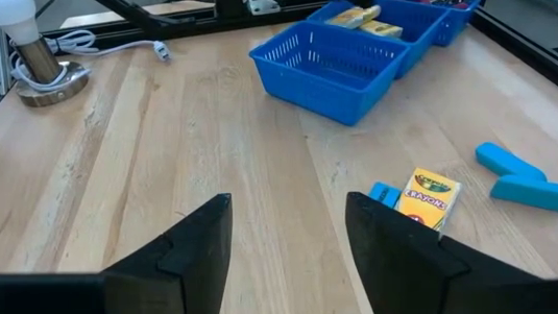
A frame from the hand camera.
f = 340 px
Q: Taking leftward in the camera view as positive, is the sideways position of the blue eraser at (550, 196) minus that of the gripper positive or negative?
A. positive
B. negative
A: B. negative
Q: If the gripper swept sideways toward the blue eraser, which of its sides, left or right, would the gripper reach last, as seen from the camera?
A. left
B. right
A: B. right
